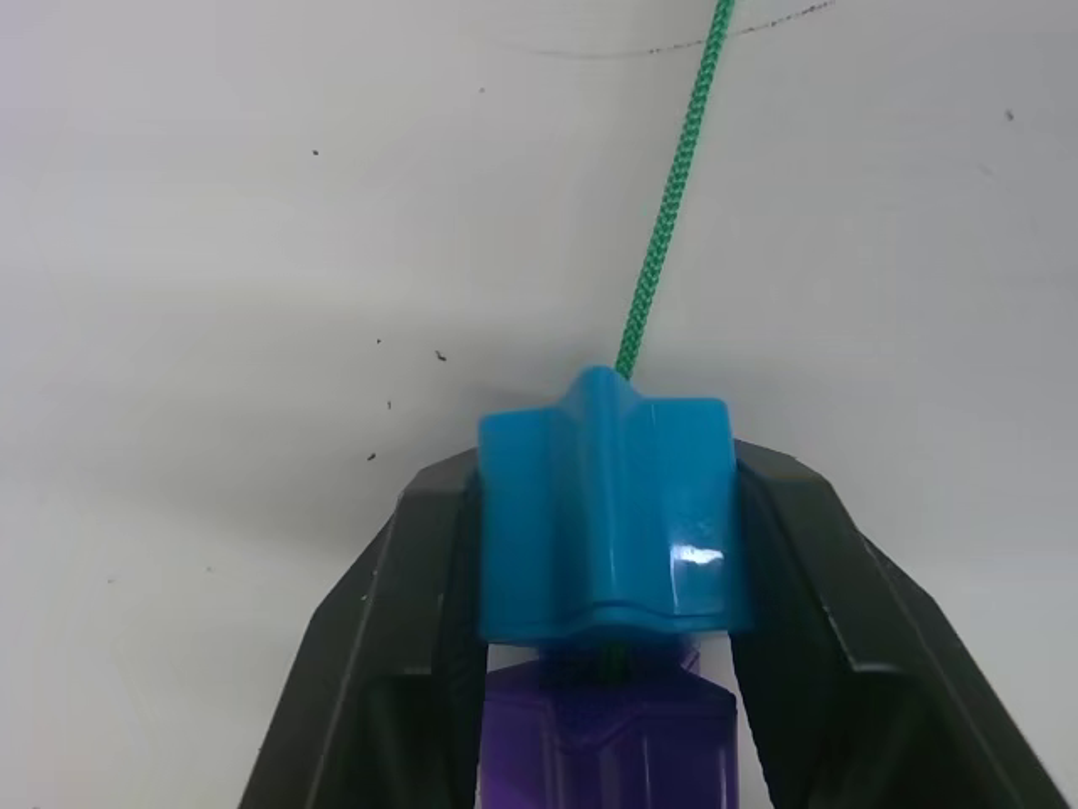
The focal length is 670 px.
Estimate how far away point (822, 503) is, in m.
0.070
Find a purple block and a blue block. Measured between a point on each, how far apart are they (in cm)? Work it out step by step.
Purple block: pixel (649, 742), depth ~ 8.0 cm
Blue block: pixel (612, 538), depth ~ 7.0 cm
Offset across the image ~ 2.8 cm
Depth offset = 8.0 - 7.0 = 1.0 cm
Total distance = sqrt(offset across the image**2 + depth offset**2) = sqrt(2.8**2 + 1.0**2) = 3.0 cm
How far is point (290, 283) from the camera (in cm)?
11.9
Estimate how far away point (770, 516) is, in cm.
7.0
